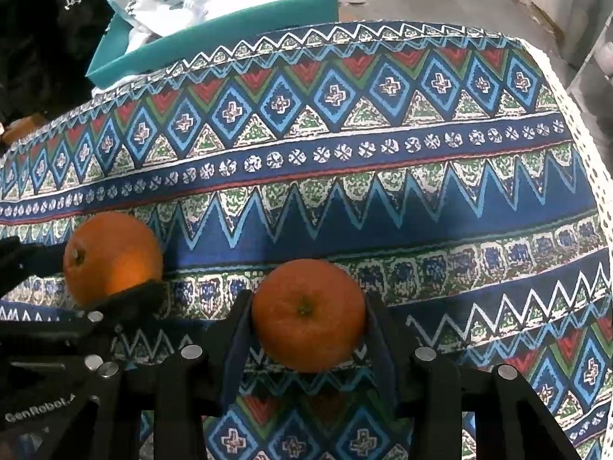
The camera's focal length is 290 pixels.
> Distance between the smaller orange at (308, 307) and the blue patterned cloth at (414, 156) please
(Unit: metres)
0.116 meters
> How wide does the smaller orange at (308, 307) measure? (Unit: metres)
0.041 meters
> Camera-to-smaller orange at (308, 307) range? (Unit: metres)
0.095 meters
